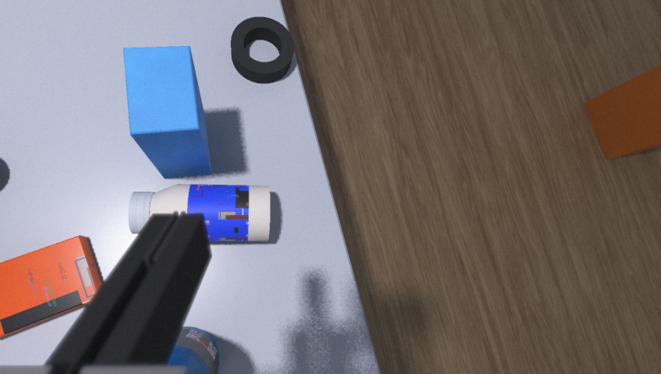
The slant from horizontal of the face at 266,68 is 0 deg.
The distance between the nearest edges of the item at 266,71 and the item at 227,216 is 9.6 centimetres.
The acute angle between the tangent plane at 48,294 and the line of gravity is 90 deg.
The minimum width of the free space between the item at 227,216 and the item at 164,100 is 1.1 centimetres.
